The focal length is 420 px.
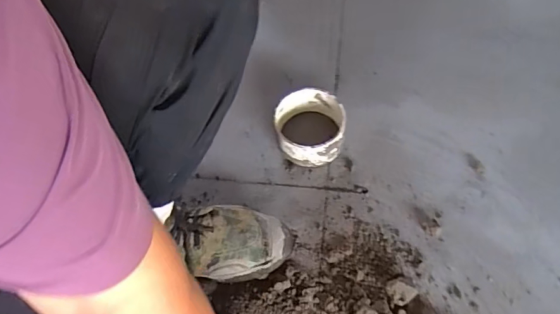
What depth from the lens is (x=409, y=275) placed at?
58.4cm

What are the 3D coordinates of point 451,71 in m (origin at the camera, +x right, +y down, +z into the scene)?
(0.314, -0.156, 0.732)

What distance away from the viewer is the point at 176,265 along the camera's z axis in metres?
0.29

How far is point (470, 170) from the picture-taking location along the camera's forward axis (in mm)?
642

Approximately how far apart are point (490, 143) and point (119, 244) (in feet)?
1.99

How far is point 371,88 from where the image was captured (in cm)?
74.5

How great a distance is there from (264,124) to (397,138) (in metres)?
0.23

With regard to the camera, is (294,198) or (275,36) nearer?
(294,198)

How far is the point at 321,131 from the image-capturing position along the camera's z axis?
698 mm

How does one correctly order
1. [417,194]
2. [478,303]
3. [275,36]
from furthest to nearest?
1. [275,36]
2. [417,194]
3. [478,303]

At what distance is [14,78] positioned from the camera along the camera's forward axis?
0.20 m

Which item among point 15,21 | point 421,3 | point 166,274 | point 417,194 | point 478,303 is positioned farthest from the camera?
point 421,3

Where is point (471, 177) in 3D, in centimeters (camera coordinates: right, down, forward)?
(30.1, 3.2, 63.8)

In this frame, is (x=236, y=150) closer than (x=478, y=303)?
No

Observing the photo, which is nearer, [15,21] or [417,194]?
[15,21]

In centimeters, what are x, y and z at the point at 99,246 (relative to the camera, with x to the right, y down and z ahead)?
(-9.5, 4.6, 23.2)

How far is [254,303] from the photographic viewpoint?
22.89 inches

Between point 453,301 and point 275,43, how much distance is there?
1.774ft

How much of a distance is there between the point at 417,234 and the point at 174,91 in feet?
1.43

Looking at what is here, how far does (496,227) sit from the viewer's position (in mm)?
606

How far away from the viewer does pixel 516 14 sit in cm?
95.5

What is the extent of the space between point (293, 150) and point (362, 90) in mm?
203

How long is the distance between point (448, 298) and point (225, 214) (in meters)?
0.33
